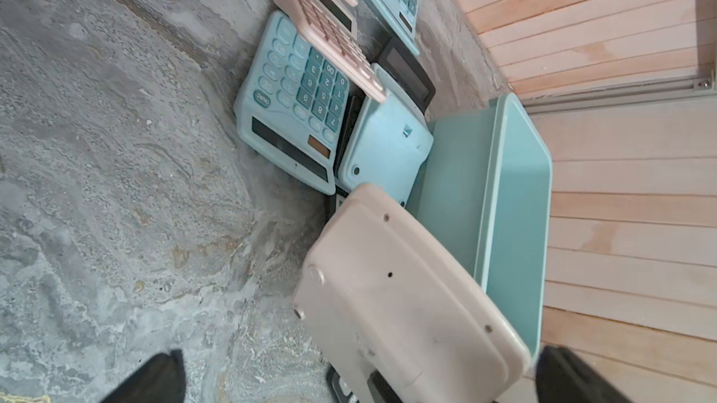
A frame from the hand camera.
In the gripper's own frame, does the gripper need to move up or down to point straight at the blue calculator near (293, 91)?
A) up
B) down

B)

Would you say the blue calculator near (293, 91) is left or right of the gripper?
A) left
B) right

A)

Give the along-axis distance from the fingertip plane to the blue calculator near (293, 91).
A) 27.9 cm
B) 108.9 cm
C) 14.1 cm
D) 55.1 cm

A)

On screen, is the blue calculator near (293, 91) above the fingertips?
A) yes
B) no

A)

